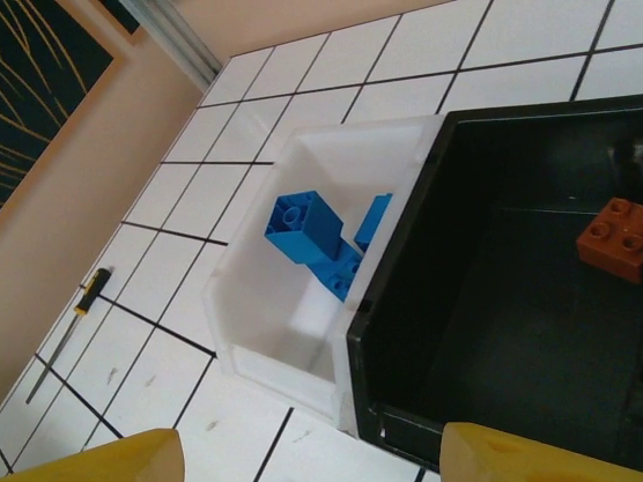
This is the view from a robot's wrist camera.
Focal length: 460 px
Prompt: Does the orange-brown brick at (627, 231) sit sideways between the blue brick at (303, 228) and the image's left edge?
A. yes B. no
Response: B

Prompt: Is the part of the black container at (482, 324) lost if only the right half of the frame is kept?
A. no B. yes
Response: A

Prompt: If a line-scan sensor read this frame column by column starting from the left edge, which would it capture first, the blue brick at (303, 228) or the orange-brown brick at (627, 231)?
A. the blue brick B. the orange-brown brick
Response: A

Prompt: If the goal is to get the black container at (482, 324) farther from the photo's vertical midline, should I tap its left or right side?
A. left B. right
Response: A

